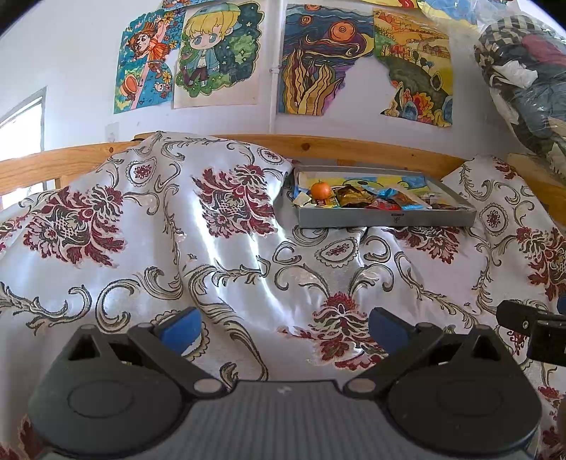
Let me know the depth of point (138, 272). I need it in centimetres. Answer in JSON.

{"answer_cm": 27.1}

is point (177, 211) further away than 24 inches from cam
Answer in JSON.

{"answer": false}

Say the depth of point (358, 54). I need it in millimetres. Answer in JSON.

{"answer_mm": 576}

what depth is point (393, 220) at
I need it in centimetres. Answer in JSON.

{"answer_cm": 41.8}

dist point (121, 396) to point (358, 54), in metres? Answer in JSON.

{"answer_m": 0.821}

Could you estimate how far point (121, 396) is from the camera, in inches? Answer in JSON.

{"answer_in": 1.9}

